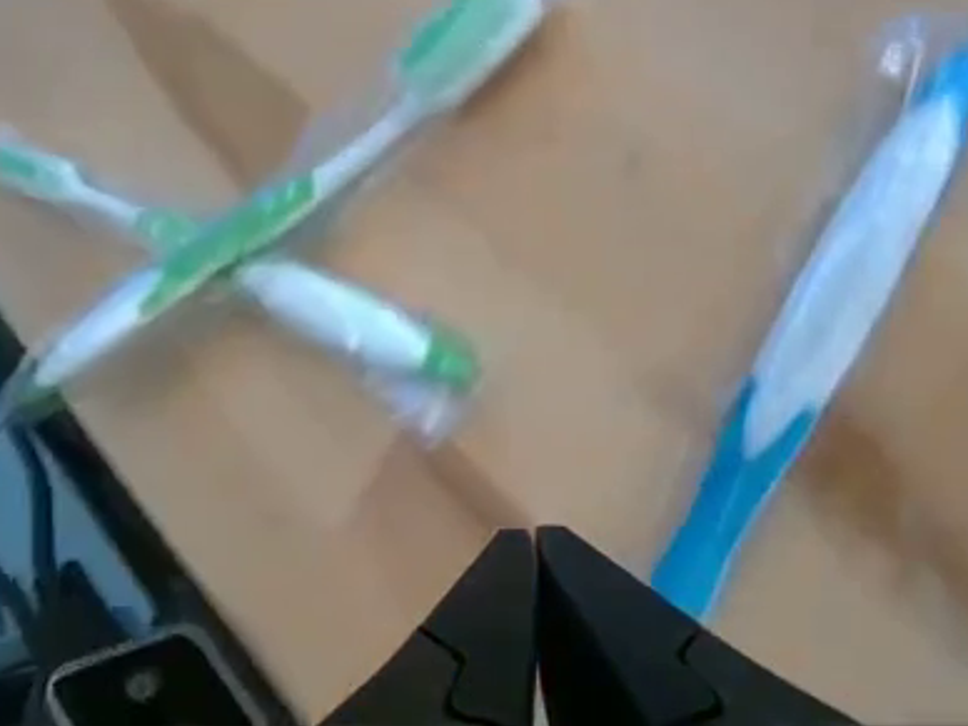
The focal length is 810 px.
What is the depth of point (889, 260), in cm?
12.7
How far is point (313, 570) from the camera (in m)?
0.210
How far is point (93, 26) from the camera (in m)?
0.245
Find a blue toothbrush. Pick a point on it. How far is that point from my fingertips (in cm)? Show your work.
Where the fingertips would meet: pixel (545, 554), depth ≈ 10.9 cm
Blue toothbrush: pixel (827, 318), depth ≈ 13.2 cm
Ahead = object depth - fingertip depth = 13.2 - 10.9 = 2.3 cm
Right of the fingertips ≈ 4.8 cm
Down from the fingertips ≈ -3.5 cm
Straight-line distance = sqrt(ahead^2 + right^2 + down^2) = sqrt(2.3^2 + 4.8^2 + (-3.5)^2) = 6.4 cm
